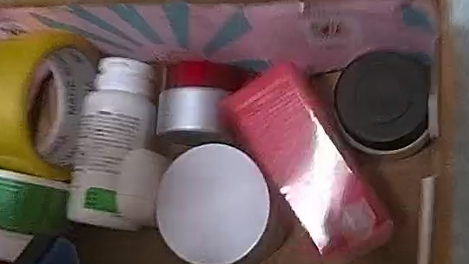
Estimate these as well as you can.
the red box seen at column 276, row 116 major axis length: 4.1 in
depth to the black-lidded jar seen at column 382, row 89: 10.2 in
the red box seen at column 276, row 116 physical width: 1.5 in
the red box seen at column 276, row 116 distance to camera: 10.6 in
